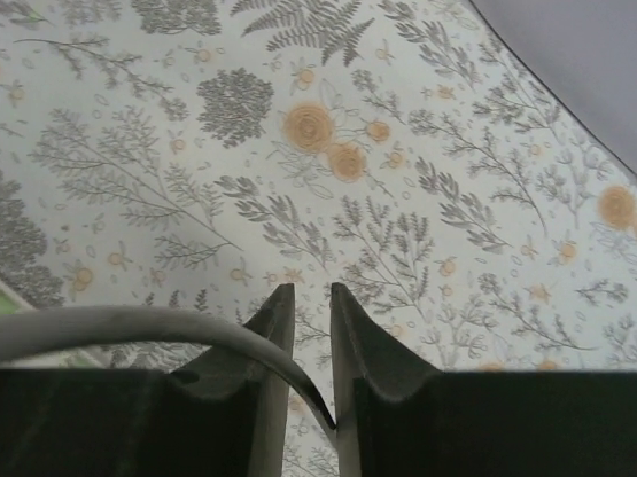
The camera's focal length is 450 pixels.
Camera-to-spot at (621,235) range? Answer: 410mm
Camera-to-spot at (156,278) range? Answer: 331mm
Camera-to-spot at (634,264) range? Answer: 411mm
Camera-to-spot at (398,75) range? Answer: 376mm
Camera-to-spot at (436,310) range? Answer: 372mm
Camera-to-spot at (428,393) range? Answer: 34mm
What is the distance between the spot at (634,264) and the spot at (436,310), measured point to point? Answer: 199mm
